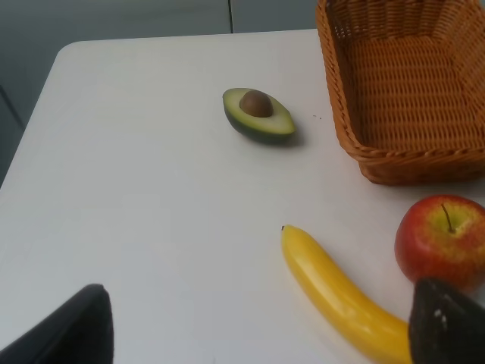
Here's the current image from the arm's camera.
Point to a banana, then give the depth in inches. Format: JSON

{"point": [336, 296], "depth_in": 14.3}

